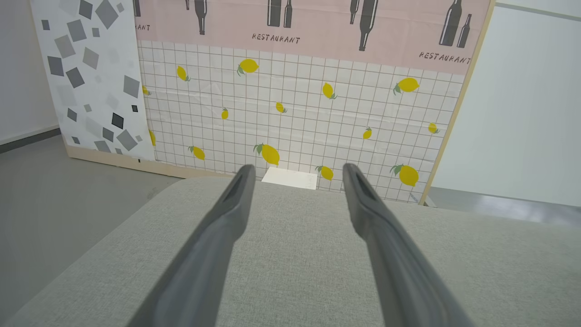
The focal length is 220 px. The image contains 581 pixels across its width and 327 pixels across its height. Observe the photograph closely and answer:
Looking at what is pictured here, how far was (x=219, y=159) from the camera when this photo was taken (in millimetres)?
1009

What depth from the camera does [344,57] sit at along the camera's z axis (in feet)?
2.531

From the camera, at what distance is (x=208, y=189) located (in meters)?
0.439

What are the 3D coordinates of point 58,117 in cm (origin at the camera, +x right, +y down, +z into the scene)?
(-111.6, -18.3, 104.8)

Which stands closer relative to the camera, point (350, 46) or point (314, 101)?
point (350, 46)

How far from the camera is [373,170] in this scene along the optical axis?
35.91 inches

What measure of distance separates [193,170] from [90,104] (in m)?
0.551

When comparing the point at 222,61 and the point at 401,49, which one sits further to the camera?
the point at 222,61

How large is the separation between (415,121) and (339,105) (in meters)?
0.281

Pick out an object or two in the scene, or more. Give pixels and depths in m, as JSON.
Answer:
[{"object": "white box", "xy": [289, 177], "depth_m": 0.912}, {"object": "lemon-patterned panel", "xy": [295, 109], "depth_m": 0.868}]

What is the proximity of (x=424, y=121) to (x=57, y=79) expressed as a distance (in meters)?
1.564

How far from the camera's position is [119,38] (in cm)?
85.8

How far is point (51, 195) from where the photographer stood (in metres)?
0.905

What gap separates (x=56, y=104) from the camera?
101.6cm

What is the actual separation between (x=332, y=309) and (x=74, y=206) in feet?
3.601

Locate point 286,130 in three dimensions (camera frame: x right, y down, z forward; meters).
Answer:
(-0.008, -0.101, 0.907)

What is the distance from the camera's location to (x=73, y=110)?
102.2 centimetres

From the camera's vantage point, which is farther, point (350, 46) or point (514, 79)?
point (514, 79)
